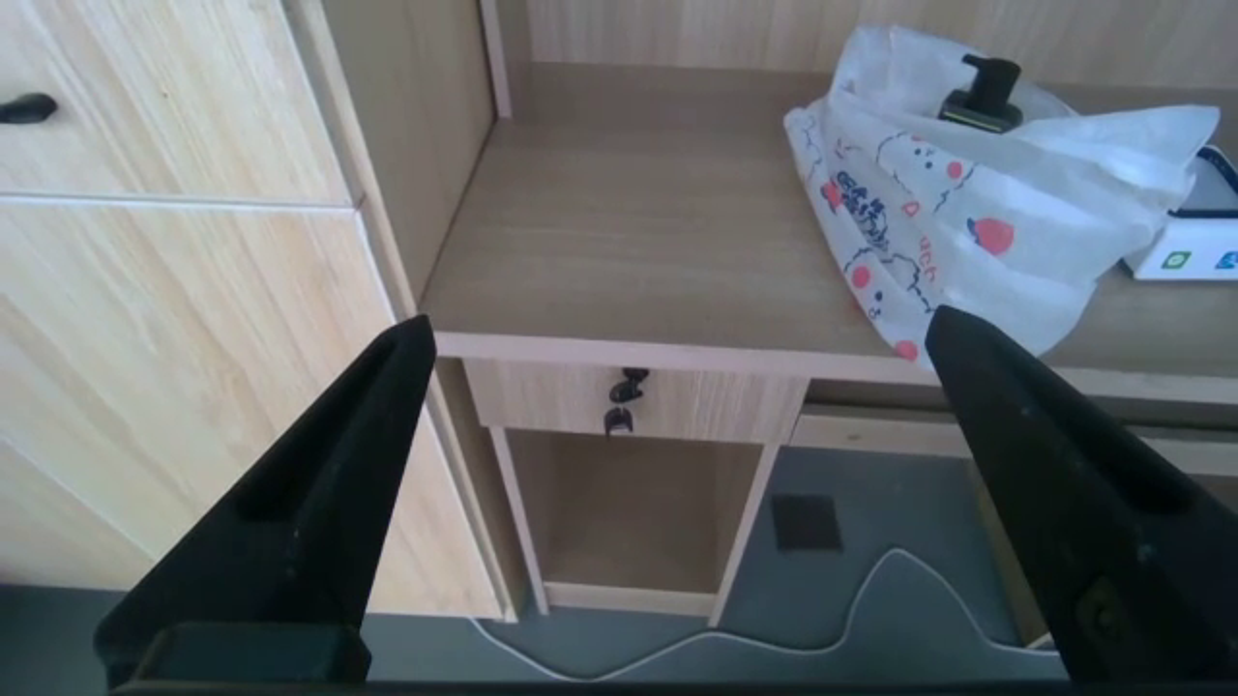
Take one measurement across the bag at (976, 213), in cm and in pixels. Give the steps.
Physical size ≈ 24.3 cm
Edge pixels: (798, 168), (1129, 252)
Size in pixels = sqrt((1129 - 798)^2 + (252 - 168)^2) = 341 px
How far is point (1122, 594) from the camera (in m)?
0.078
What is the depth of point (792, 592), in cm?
102.9
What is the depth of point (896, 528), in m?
1.089
